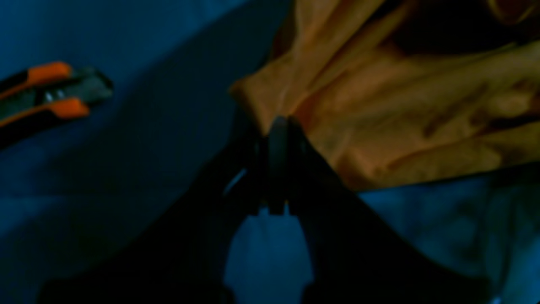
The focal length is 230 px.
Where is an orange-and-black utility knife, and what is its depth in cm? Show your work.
Pixel: (49, 94)
Endpoints: (37, 66), (59, 123)
Size in the image = √((59 − 37)² + (123 − 66)²) = 61 px
Real size ≈ 3.3 cm
Distance from the camera = focal length × real size / size in the image = 230 × 3.3 / 61 = 12.4 cm
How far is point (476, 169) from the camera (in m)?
0.152
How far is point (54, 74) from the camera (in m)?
0.124
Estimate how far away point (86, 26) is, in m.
0.137
